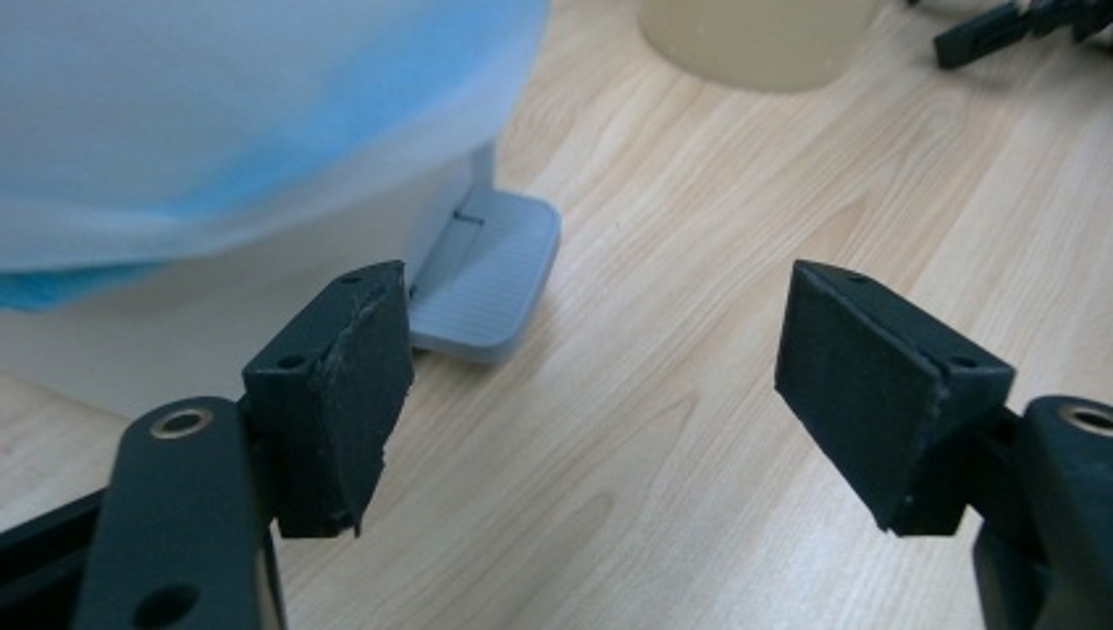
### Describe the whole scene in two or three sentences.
Two dark gripper fingers reach in from the lower left and lower right over a pale wood-grain surface. At the left is a whitish container draped with a translucent white and blue bag, with a ridged grey-blue pedal sticking out from its base. The bottom of a beige round object and part of a black object are visible along the top.

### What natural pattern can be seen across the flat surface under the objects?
Light wood grain

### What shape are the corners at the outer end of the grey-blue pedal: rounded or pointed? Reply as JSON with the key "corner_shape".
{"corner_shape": "rounded"}

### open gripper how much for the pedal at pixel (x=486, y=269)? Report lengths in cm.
4.0 cm

